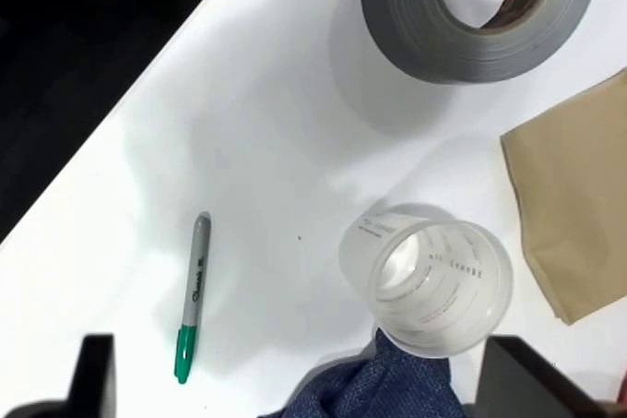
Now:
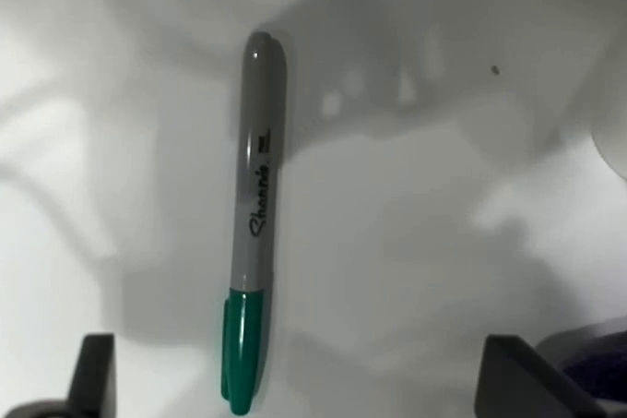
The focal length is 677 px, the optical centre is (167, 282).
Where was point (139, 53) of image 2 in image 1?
[150, 219]
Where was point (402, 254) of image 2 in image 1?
[259, 312]
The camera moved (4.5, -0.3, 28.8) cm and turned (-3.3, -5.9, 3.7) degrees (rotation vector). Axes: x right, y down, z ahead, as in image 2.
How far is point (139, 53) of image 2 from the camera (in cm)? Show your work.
In image 1: (150, 219)
Lens distortion: small
Corrected for the turn = (150, 219) rotated by (3.3, 5.9, -3.7) degrees = (215, 178)
Parallax in y = 178 - 53 = 125 px
Pixels from centre = 178 - 282 = -104 px
Depth = (focal length * move down - pixels from centre * move ahead) / parallax = (677 * (-0.3) - (-104) * 28.8) / 125 = (-203.1 - (-2995.2)) / 125 = 2792.1 / 125 = 22.3 cm
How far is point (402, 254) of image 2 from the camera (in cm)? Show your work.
In image 1: (259, 312)
Lens distortion: small
Corrected for the turn = (259, 312) rotated by (3.3, 5.9, -3.7) degrees = (332, 265)
Parallax in x = 332 - 402 = -70 px
Pixels from centre = 332 - 167 = 165 px
Depth = (focal length * move right - pixels from centre * move ahead) / parallax = (677 * 4.5 - 165 * 28.8) / (-70) = (3046.5 - 4752) / (-70) = -1705.5 / (-70) = 24.4 cm
